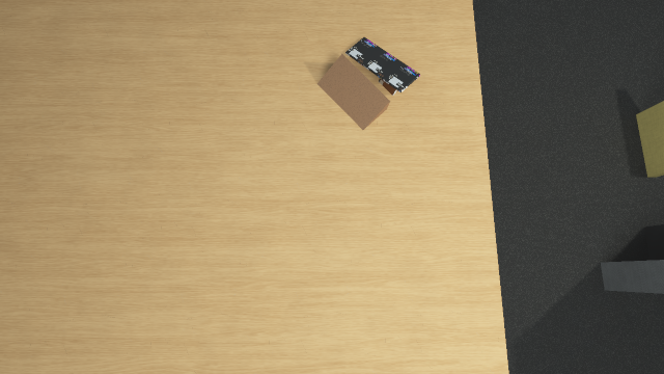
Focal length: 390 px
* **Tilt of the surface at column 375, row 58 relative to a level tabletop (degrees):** 18°
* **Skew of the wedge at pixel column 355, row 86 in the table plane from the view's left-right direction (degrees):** 47°
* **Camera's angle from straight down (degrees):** 13°
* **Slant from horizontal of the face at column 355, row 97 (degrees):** 30°
